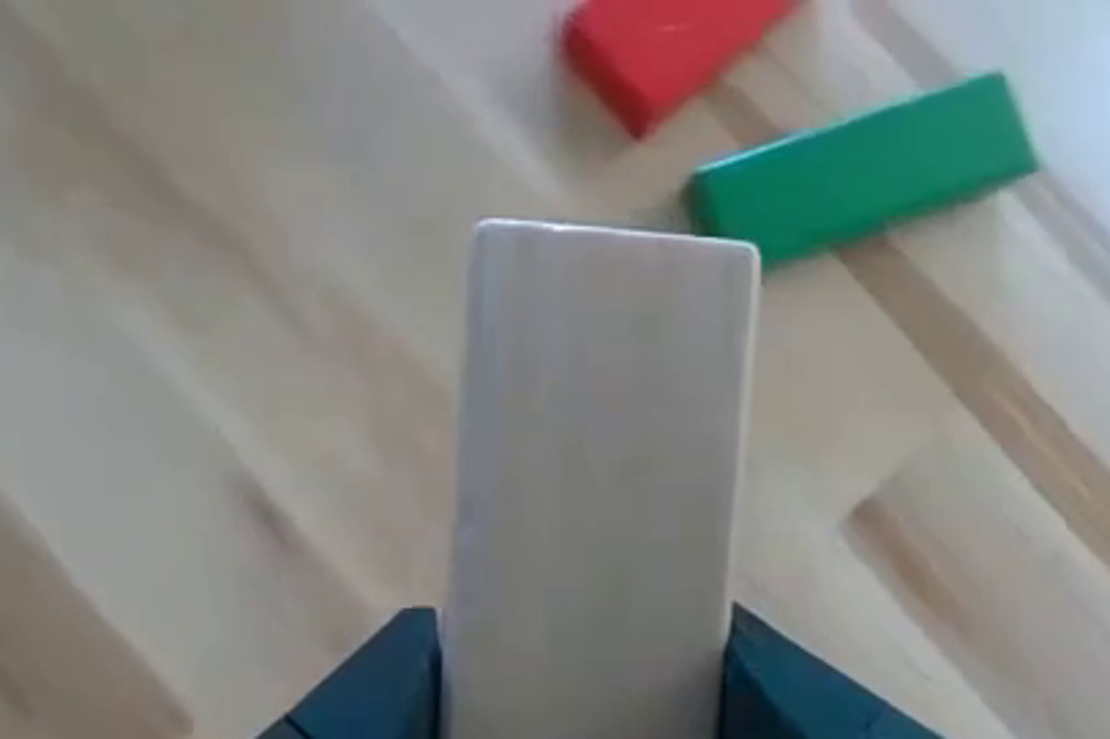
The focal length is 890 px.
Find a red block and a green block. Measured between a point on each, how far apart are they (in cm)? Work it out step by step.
Red block: pixel (669, 47), depth ≈ 19.4 cm
Green block: pixel (860, 164), depth ≈ 19.7 cm
Difference in the image plane ≈ 5.0 cm
Depth difference = 19.7 - 19.4 = 0.3 cm
Straight-line distance = √(difference in the image plane² + depth difference²) = √(5.0² + 0.3²) = 5.0 cm
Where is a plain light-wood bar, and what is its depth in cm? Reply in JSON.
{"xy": [598, 464], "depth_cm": 8.9}
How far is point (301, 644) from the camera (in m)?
0.195
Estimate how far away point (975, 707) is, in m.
0.205
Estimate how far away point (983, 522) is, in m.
0.207
